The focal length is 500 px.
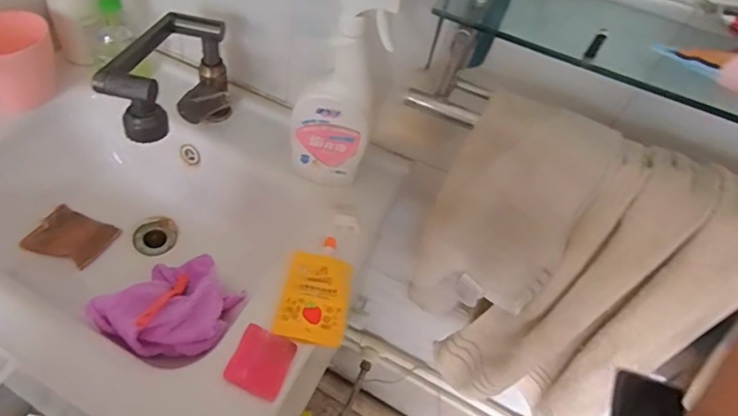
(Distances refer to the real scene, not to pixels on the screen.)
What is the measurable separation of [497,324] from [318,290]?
26.4 cm

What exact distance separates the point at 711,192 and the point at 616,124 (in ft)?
0.469

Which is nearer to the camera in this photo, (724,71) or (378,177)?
(724,71)

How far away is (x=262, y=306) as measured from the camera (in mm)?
554

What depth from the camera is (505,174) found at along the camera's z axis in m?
0.491

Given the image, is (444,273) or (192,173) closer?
(444,273)

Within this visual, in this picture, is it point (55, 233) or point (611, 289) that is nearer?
point (611, 289)

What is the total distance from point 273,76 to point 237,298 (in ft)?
1.077

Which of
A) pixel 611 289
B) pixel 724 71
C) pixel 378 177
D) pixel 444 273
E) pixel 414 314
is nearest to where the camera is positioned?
pixel 724 71

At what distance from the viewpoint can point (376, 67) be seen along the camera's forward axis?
0.578m

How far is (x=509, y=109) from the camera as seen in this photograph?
470mm

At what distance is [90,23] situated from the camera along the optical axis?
2.245ft

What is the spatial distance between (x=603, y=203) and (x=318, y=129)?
12.55 inches

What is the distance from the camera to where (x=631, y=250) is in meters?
0.493

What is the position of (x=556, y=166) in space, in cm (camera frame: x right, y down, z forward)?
(16.5, -3.9, 46.9)

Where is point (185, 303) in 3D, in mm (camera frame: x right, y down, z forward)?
(-214, 111, 561)

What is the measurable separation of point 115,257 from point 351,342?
1.957ft

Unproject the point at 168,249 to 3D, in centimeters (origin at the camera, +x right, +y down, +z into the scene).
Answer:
(-30.4, 6.3, 72.1)

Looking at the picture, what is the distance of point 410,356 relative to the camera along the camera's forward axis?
1070 mm

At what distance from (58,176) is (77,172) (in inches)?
1.02

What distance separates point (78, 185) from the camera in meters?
0.701

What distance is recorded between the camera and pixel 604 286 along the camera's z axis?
0.534 m

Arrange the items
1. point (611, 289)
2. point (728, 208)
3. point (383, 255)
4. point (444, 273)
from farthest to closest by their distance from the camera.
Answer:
point (383, 255), point (444, 273), point (611, 289), point (728, 208)
